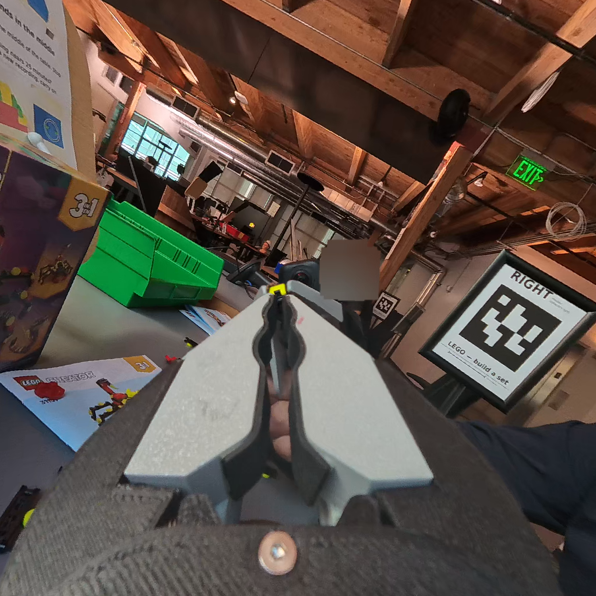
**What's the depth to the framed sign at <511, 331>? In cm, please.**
approximately 78.4cm

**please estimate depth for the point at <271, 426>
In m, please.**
approximately 0.223m

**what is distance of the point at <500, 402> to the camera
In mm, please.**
approximately 776mm

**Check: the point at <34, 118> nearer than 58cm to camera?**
yes

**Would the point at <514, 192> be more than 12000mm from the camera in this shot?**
no

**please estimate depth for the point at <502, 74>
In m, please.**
approximately 3.495m

